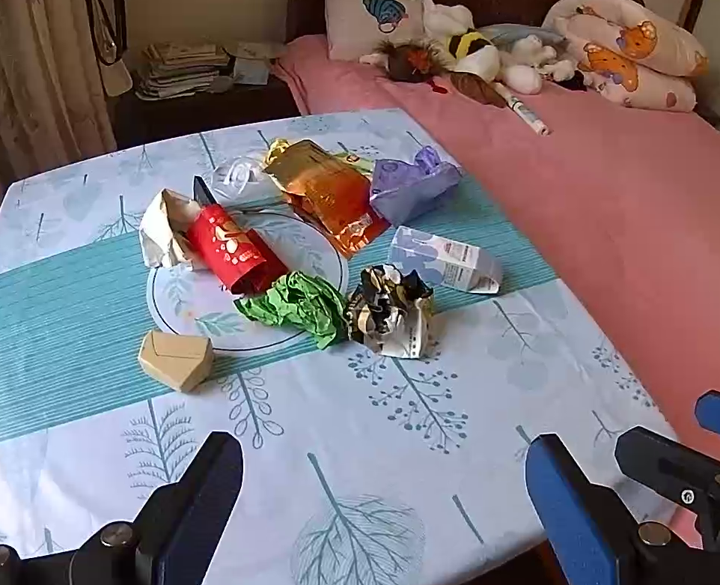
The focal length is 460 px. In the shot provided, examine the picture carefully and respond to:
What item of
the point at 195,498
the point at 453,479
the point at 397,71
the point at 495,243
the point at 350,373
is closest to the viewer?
the point at 195,498

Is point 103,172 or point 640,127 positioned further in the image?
point 640,127

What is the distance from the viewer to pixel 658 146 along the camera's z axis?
121.6 cm

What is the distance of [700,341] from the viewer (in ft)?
2.112

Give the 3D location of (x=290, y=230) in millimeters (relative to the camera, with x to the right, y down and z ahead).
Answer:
(-78, -70, 512)

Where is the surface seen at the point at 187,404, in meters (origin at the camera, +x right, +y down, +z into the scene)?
(-0.144, 0.090, 0.354)

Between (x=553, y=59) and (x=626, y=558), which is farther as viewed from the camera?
(x=553, y=59)

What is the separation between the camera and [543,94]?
1323mm

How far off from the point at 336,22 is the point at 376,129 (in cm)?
83.2

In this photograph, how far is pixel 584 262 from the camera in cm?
74.7

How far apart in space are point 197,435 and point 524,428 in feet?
0.889

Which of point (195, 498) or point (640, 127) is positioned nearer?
point (195, 498)

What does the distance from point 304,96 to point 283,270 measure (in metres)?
0.983

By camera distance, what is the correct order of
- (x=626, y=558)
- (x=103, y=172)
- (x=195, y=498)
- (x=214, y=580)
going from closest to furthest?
(x=626, y=558) → (x=195, y=498) → (x=214, y=580) → (x=103, y=172)

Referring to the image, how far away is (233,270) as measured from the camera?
0.413m

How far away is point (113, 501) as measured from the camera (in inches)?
11.36

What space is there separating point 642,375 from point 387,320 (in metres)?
0.460

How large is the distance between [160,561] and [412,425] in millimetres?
305

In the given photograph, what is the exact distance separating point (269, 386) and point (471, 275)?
222mm

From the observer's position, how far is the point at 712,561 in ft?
0.203

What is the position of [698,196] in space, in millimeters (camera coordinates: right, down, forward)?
(950, -292, 1026)

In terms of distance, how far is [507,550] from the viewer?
0.291m

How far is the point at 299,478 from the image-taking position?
12.65 inches
